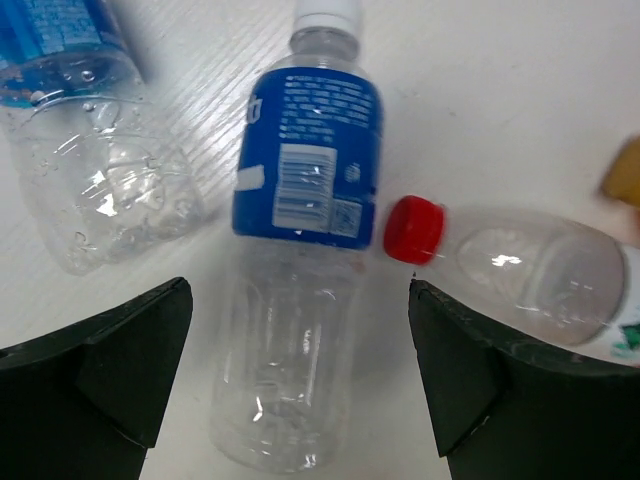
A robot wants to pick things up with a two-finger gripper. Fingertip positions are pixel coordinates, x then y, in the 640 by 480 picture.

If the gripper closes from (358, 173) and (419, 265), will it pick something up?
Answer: No

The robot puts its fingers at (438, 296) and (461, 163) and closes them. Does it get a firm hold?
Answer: No

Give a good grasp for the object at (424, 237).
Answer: [[397, 282], [407, 160]]

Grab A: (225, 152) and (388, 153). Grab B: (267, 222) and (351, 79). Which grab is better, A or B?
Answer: A

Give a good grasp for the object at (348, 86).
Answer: [[217, 139], [397, 161]]

